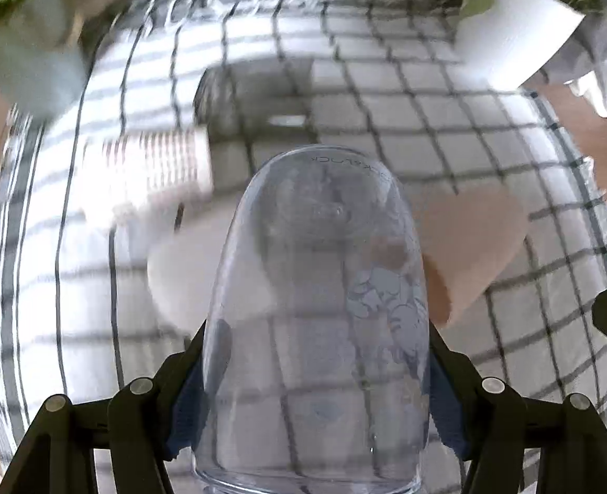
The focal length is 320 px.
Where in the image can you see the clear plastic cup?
(314,345)

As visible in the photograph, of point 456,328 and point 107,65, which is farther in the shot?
point 107,65

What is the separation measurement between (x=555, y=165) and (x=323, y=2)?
36.2 cm

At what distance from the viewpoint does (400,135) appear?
0.920ft

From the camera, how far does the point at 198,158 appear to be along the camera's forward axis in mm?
209

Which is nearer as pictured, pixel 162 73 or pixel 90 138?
pixel 90 138

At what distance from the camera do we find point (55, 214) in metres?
0.239

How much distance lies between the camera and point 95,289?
0.220 metres

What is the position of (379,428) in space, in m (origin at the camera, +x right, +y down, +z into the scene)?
(0.019, 0.047, 0.073)

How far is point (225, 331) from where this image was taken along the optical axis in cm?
8.6

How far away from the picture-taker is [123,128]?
273 mm

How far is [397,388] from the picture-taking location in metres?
0.078

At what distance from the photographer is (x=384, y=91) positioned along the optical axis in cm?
29.9

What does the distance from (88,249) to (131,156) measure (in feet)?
0.325

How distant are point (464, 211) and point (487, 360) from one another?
125 mm

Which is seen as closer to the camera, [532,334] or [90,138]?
[532,334]

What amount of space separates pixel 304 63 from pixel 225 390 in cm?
32.9

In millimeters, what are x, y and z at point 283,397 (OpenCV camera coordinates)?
(-5, 38, 75)
